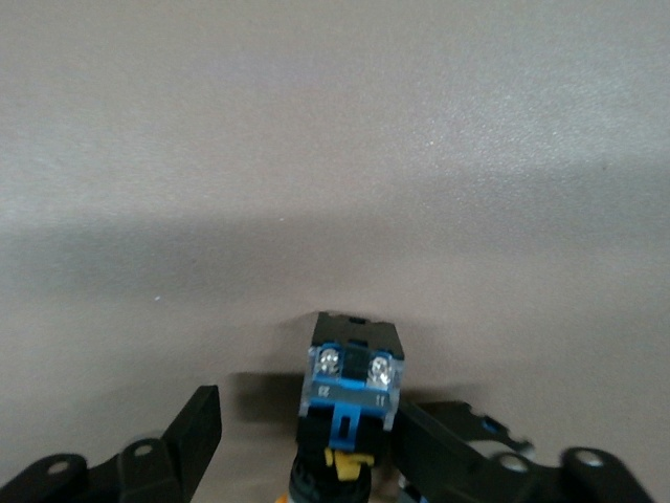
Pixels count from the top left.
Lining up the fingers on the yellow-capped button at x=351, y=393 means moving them 1.4 cm right and 2.3 cm up.
